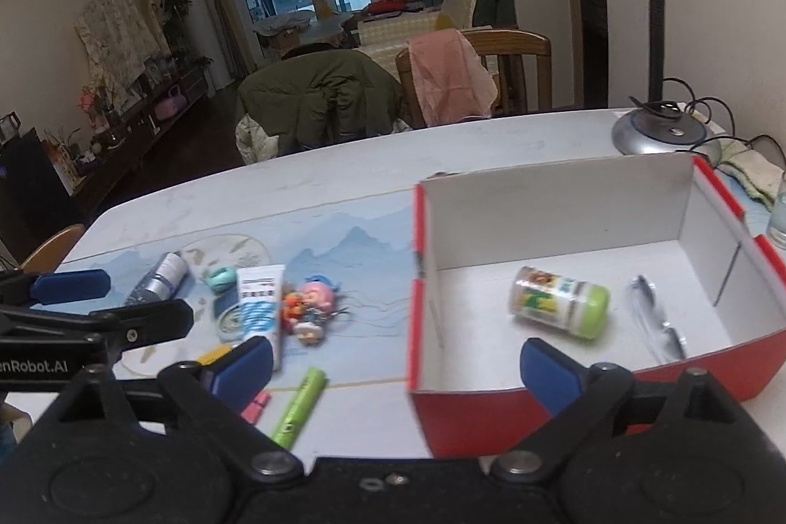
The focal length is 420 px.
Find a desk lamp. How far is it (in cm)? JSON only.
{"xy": [663, 131], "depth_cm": 50.3}
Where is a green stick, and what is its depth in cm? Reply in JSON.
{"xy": [297, 406], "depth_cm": 32.3}
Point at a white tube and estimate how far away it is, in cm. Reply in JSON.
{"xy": [258, 304], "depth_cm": 39.6}
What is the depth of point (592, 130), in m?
0.60
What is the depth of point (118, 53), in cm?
281.3
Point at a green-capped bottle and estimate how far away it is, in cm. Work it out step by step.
Pixel: (562, 302)
Edge pixels: (552, 327), (566, 276)
Size in pixels = √((566 − 552)² + (327 − 276)²) = 53 px
Real size ≈ 4.3 cm
Distance = focal length × real size ÷ size in pixels = 420 × 4.3 ÷ 53 = 34.1 cm
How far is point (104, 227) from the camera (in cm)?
70.6
